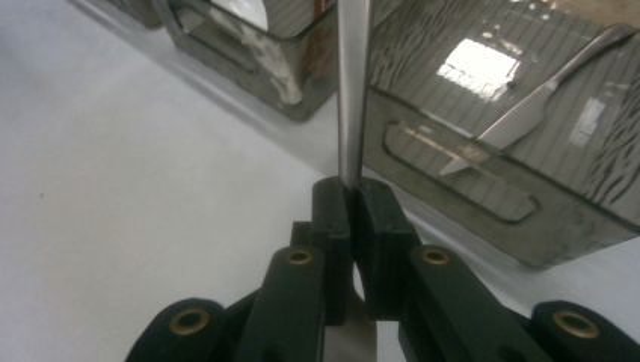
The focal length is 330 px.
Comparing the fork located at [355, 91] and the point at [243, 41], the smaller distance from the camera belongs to the fork located at [355, 91].
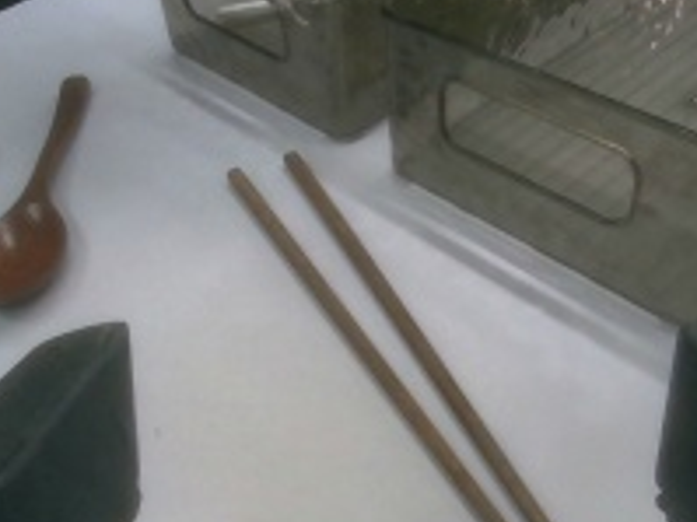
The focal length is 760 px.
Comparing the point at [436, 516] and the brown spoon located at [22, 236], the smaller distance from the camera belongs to the point at [436, 516].
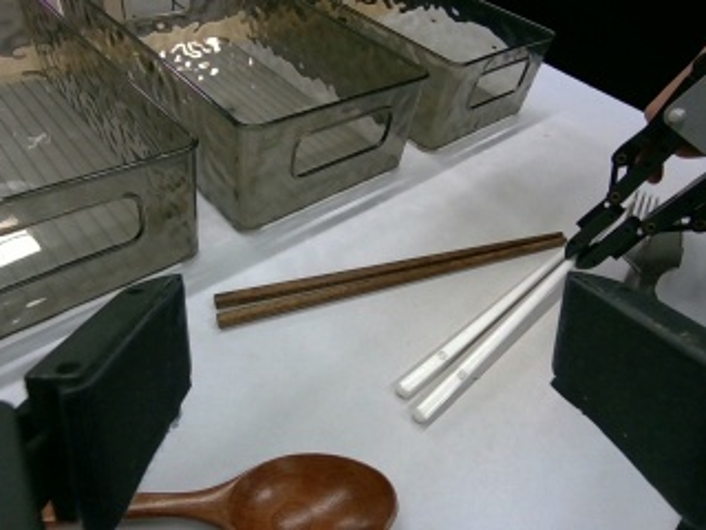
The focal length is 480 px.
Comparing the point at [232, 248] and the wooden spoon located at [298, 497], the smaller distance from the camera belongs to the wooden spoon located at [298, 497].
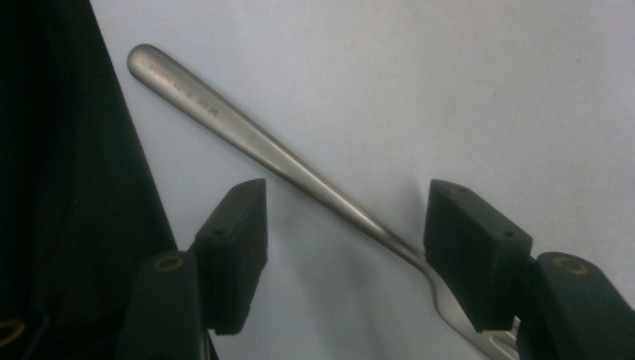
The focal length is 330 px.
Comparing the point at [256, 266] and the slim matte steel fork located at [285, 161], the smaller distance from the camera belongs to the point at [256, 266].
